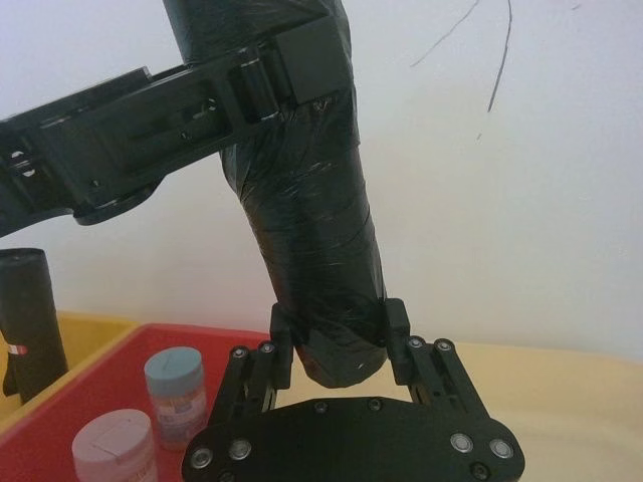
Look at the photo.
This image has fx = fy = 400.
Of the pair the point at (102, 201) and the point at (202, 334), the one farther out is the point at (202, 334).
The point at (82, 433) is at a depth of 26.9 cm.
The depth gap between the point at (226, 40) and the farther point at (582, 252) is 25.8 cm.
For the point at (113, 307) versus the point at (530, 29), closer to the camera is the point at (530, 29).
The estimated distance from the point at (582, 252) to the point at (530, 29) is 20.1 cm.
